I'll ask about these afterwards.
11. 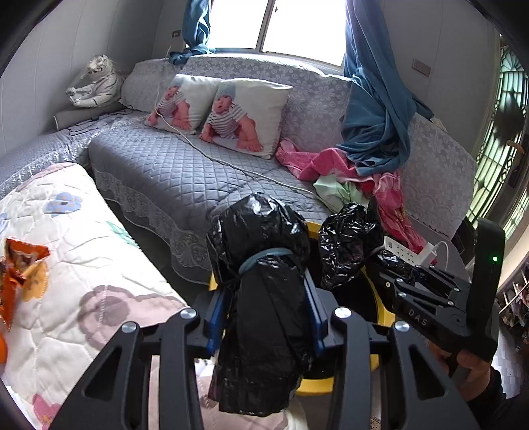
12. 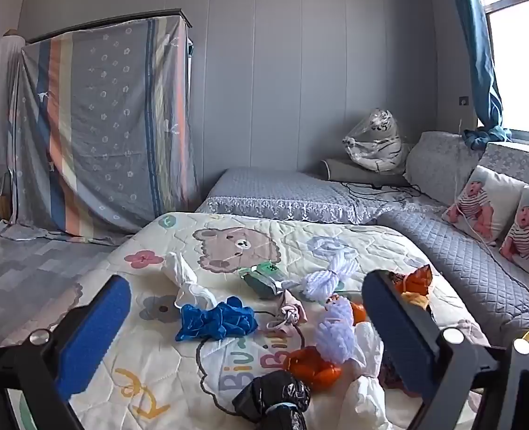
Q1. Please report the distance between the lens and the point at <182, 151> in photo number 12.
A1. Approx. 1861 millimeters

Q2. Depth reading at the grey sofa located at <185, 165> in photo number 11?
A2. Approx. 633 millimeters

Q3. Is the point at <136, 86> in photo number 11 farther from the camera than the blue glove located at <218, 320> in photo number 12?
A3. Yes

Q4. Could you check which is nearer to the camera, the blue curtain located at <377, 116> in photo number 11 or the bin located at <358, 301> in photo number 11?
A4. The bin

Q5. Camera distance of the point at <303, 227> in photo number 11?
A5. Approx. 122 millimeters

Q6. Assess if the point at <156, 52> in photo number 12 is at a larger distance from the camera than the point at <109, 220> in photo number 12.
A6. No

